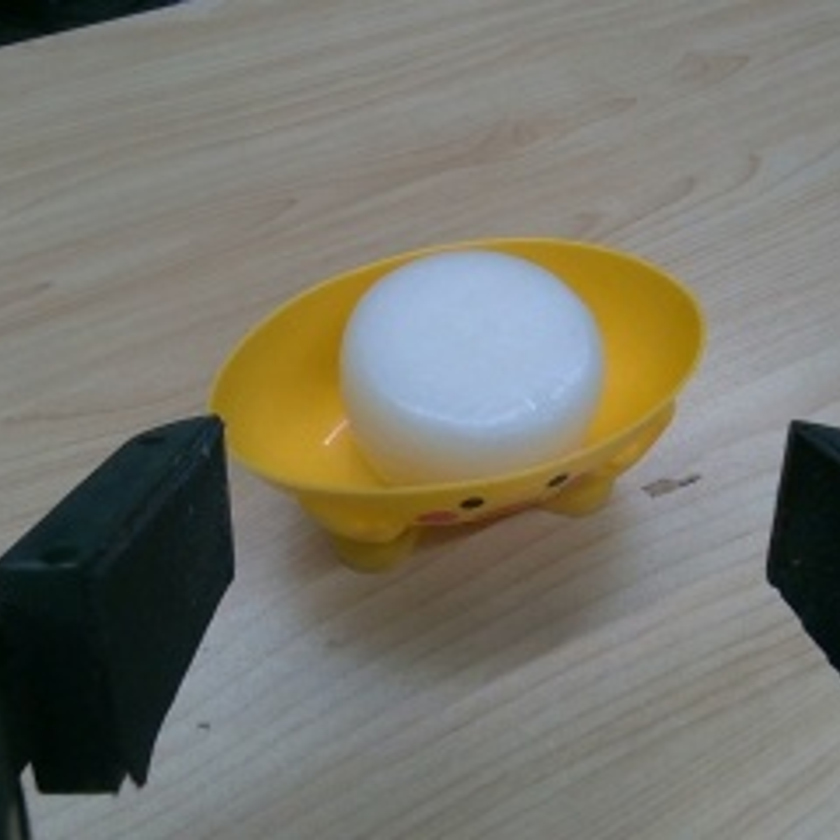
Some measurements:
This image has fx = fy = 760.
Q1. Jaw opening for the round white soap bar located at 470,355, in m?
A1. 0.062m

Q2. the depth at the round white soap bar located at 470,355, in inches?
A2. 7.0in

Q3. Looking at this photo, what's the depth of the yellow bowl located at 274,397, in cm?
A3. 20.1cm

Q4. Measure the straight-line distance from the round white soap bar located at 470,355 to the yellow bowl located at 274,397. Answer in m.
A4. 0.057m

